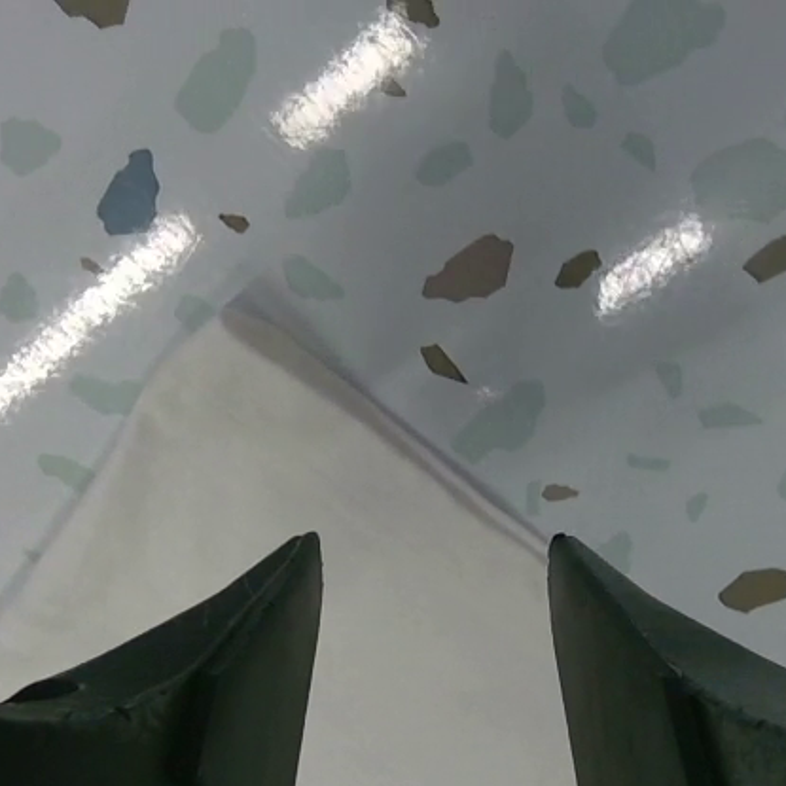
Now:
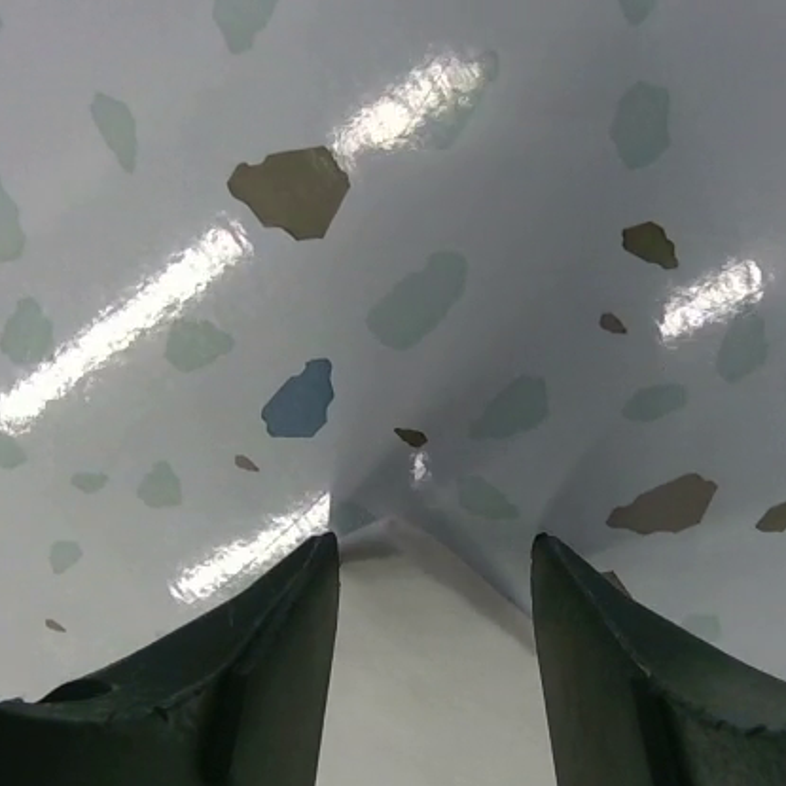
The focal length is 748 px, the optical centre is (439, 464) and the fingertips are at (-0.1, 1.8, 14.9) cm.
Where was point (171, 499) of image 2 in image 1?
[29, 311]
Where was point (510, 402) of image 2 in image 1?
[316, 177]
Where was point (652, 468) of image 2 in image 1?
[452, 233]
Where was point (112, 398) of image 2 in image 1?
out of view
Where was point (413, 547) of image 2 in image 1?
[254, 338]
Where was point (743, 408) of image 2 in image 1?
[521, 161]
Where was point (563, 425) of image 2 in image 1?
[366, 196]
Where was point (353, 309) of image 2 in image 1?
[162, 94]
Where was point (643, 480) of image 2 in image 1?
[447, 246]
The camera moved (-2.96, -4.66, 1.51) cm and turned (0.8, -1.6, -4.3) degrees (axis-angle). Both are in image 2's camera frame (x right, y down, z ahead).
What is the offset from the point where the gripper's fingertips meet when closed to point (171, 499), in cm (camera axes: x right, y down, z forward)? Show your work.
Same point in image 1: (29, 311)
Lens distortion: small
Without the rotation = (29, 311) rotated by (-0.8, 1.6, 4.3) degrees = (69, 295)
Shift in y = 295 - 499 = -204 px
Pixels from centre = 295 - 464 = -169 px
Depth = (focal length * move down - pixels from centre * move ahead) / shift = (748 * (-4.66) - (-169) * 1.51) / (-204) = (-3485.68 - (-255.19)) / (-204) = -3230.49 / (-204) = 15.8 cm
Right of the camera = (x - centre x) * depth / focal length = (171 - 439) * 15.8 / 748 = -5.7 cm
Down from the camera = (y - centre y) * depth / focal length = (499 - 464) * 15.8 / 748 = 0.7 cm
From the fingertips = (right, down, depth) - fingertips = (-5.7, 0.7, 15.8) - (-0.1, 1.8, 14.9) = (-5.6, -1.1, 0.9) cm
Between the fingers? no
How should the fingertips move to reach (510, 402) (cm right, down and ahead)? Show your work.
Same point in image 1: (316, 177)
Lens distortion: small
Without the rotation = (316, 177) rotated by (-0.8, 1.6, 4.3) degrees = (359, 182)
Shift in y = 182 - 402 = -220 px
Pixels from centre = 182 - 464 = -282 px
Depth = (focal length * move down - pixels from centre * move ahead) / shift = (748 * (-4.66) - (-282) * 1.51) / (-220) = (-3485.68 - (-425.82)) / (-220) = -3059.86 / (-220) = 13.9 cm
Right of the camera = (x - centre x) * depth / focal length = (510 - 439) * 13.9 / 748 = 1.3 cm
Down from the camera = (y - centre y) * depth / focal length = (402 - 464) * 13.9 / 748 = -1.2 cm
From the fingertips = (right, down, depth) - fingertips = (1.3, -1.2, 13.9) - (-0.1, 1.8, 14.9) = (1.4, -3.0, -1.0) cm
Between the fingers? no
